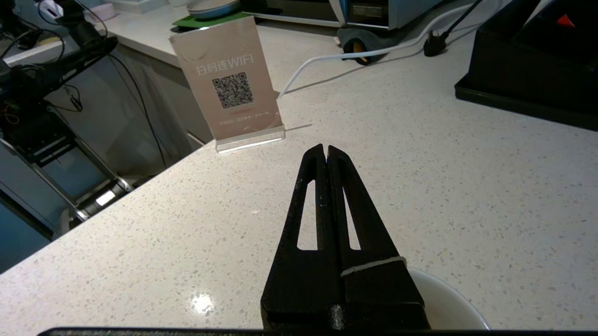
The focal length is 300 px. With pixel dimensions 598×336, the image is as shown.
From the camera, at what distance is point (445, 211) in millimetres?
295

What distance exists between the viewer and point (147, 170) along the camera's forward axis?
5.294 feet

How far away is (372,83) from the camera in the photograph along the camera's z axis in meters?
0.491

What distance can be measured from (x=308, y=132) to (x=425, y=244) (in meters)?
0.222

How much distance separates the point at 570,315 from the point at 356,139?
0.859 ft

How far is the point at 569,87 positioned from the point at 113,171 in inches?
48.84

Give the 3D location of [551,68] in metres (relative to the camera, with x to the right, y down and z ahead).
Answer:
(0.275, -0.113, 0.326)

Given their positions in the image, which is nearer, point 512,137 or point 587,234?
point 587,234

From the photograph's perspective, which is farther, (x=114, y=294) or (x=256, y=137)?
(x=256, y=137)

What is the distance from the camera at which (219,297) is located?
0.272 metres

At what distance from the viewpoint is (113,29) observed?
1169mm

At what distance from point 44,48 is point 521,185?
4.631 ft

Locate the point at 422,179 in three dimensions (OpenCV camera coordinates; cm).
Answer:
(13.4, 0.8, 33.0)

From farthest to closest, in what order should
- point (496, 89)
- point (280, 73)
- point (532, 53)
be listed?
point (280, 73)
point (496, 89)
point (532, 53)

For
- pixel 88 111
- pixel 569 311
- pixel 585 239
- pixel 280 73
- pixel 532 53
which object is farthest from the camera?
pixel 88 111

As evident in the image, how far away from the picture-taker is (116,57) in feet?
4.068

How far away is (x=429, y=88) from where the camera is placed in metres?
0.451

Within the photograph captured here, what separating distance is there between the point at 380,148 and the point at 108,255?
33.6 centimetres

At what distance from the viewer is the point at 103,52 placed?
109.6 centimetres

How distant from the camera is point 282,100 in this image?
0.509 meters

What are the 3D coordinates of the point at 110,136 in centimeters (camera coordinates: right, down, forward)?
(-88.6, -16.9, 141.5)

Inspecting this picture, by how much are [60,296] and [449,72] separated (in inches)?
22.74

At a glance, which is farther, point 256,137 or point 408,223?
point 256,137
